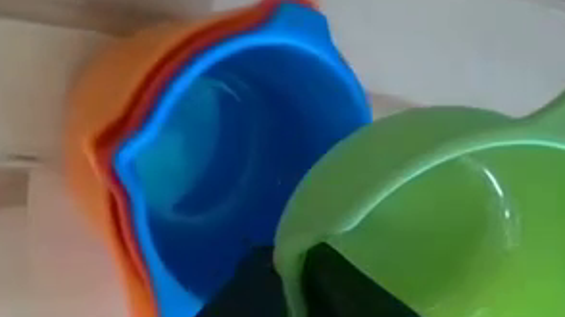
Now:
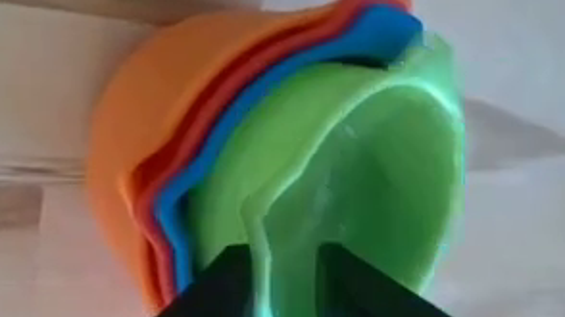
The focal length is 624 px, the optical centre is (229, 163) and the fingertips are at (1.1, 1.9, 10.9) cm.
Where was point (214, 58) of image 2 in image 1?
[157, 50]
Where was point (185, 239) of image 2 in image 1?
[140, 188]
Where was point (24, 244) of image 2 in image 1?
[13, 221]
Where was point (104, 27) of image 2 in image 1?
[74, 37]
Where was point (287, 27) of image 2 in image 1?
[215, 22]
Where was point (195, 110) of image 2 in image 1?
[142, 87]
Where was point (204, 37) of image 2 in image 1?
[153, 39]
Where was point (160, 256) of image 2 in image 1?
[121, 205]
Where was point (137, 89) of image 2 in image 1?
[99, 84]
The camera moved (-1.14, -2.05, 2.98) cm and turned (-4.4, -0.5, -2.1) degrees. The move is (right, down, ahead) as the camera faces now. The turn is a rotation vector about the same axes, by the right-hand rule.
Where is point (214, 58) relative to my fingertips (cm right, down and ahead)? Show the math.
In image 1: (157, 50)
Lens distortion: small
Corrected for the turn = (157, 50) rotated by (4.4, 0.5, 2.1) degrees = (166, -3)
Disparity in y = -3 - 58 = -61 px
Pixels from centre = -3 - 163 = -166 px
Depth = (focal length × move down - pixels from centre × move ahead) / disparity = (624 × (-2.05) - (-166) × 2.98) / (-61) = (-1279.2 - (-494.68)) / (-61) = -784.52 / (-61) = 12.9 cm
Right of the camera = (x - centre x) × depth / focal length = (214 - 229) × 12.9 / 624 = -0.3 cm
Down from the camera = (y - centre y) × depth / focal length = (58 - 163) × 12.9 / 624 = -2.2 cm
From the fingertips = (right, down, depth) - fingertips = (-0.3, -2.2, 12.9) - (1.1, 1.9, 10.9) = (-1.4, -4.1, 2.0) cm
Between the fingers? no
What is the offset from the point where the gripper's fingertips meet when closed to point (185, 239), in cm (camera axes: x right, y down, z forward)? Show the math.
In image 1: (140, 188)
Lens distortion: small
Corrected for the turn = (140, 188) rotated by (4.4, 0.5, 2.1) degrees = (146, 137)
Disparity in y = 137 - 239 = -102 px
Pixels from centre = 137 - 163 = -26 px
Depth = (focal length × move down - pixels from centre × move ahead) / disparity = (624 × (-2.05) - (-26) × 2.98) / (-102) = (-1279.2 - (-77.48)) / (-102) = -1201.72 / (-102) = 11.8 cm
Right of the camera = (x - centre x) × depth / focal length = (185 - 229) × 11.8 / 624 = -0.8 cm
Down from the camera = (y - centre y) × depth / focal length = (239 - 163) × 11.8 / 624 = 1.4 cm
From the fingertips = (right, down, depth) - fingertips = (-0.8, 1.4, 11.8) - (1.1, 1.9, 10.9) = (-1.9, -0.5, 0.9) cm
Between the fingers? maybe
